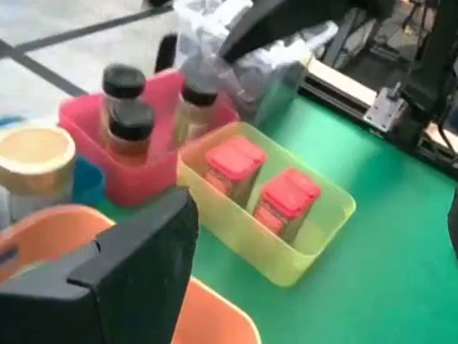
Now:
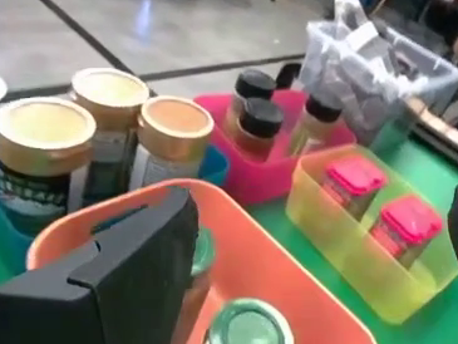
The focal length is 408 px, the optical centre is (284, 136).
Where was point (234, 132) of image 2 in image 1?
[107, 138]
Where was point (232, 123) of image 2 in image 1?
[105, 129]
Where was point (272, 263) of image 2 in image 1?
hidden
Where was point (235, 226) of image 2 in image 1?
hidden
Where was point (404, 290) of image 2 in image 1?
[289, 260]
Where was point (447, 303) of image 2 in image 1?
[334, 254]
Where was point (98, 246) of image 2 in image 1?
on the gripper
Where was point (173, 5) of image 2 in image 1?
out of view
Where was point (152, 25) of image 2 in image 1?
out of view
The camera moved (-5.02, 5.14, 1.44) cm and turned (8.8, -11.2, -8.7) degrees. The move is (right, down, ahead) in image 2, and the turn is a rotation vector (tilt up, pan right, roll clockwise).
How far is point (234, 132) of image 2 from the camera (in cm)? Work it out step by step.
Same point in image 1: (107, 138)
Lens distortion: small
Without the rotation = (107, 138) rotated by (-8.8, 11.2, 8.7) degrees = (191, 179)
Parallax in y = 179 - 132 = 47 px
Pixels from centre = 179 - 136 = 43 px
Depth = (focal length * move down - pixels from centre * move ahead) / parallax = (408 * 5.14 - 43 * 1.44) / 47 = (2097.12 - 61.92) / 47 = 2035.2 / 47 = 43.3 cm
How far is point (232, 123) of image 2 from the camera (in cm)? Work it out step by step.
Same point in image 1: (105, 129)
Lens distortion: small
Without the rotation = (105, 129) rotated by (-8.8, 11.2, 8.7) degrees = (191, 171)
Parallax in y = 171 - 123 = 48 px
Pixels from centre = 171 - 136 = 35 px
Depth = (focal length * move down - pixels from centre * move ahead) / parallax = (408 * 5.14 - 35 * 1.44) / 48 = (2097.12 - 50.4) / 48 = 2046.72 / 48 = 42.6 cm
